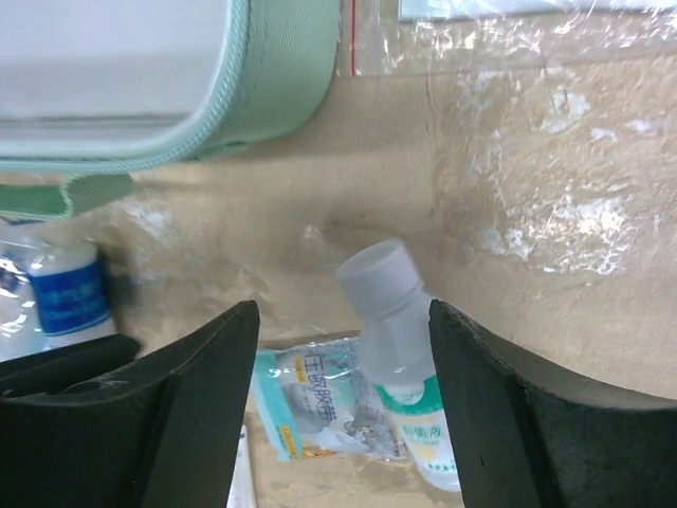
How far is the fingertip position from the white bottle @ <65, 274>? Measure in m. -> I'd put it at 0.14 m.
